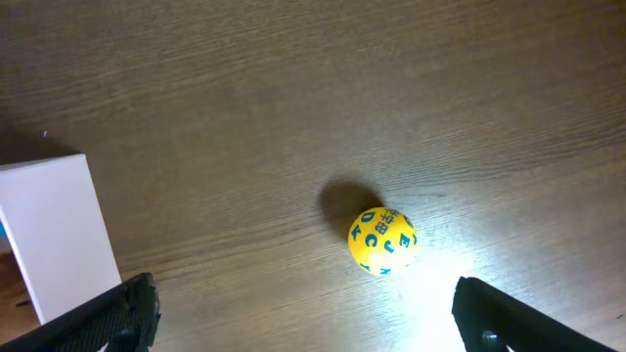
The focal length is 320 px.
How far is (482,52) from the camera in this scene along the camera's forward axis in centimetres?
32.4

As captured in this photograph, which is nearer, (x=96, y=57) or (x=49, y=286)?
(x=49, y=286)

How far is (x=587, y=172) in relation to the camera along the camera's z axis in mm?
367

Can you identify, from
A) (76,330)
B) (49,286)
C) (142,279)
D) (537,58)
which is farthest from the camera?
(537,58)

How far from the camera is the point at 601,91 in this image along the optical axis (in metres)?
0.35

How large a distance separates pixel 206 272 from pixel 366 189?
0.19 meters

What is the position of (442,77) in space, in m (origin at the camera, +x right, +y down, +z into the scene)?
(0.135, -0.099, 0.323)

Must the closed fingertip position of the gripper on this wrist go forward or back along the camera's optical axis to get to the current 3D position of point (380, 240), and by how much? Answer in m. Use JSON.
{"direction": "forward", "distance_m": 0.187}

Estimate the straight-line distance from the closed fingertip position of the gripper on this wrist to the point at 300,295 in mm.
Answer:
271

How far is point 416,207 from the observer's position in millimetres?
346

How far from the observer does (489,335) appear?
80mm

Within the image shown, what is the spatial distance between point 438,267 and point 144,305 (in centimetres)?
34.5

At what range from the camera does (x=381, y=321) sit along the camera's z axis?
367mm

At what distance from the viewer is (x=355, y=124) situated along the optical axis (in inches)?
12.59

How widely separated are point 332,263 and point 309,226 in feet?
0.17

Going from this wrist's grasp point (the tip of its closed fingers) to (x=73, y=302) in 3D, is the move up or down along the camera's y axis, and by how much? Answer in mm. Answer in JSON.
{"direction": "down", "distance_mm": 63}

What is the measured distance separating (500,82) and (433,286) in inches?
9.31

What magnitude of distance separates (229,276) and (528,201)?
34.7 centimetres

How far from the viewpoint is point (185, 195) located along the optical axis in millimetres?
311

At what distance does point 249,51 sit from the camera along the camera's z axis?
29.4 centimetres

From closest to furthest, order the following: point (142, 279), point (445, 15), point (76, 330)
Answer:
point (76, 330)
point (142, 279)
point (445, 15)

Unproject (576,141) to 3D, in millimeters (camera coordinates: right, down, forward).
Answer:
(303, -38, 358)

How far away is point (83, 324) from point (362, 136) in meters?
0.29

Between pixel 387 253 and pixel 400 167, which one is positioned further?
pixel 400 167

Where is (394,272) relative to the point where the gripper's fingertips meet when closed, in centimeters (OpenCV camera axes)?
(7.7, 5.4, 19.4)

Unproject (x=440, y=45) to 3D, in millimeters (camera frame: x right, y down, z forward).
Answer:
(131, -130, 317)

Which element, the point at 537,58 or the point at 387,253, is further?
the point at 537,58
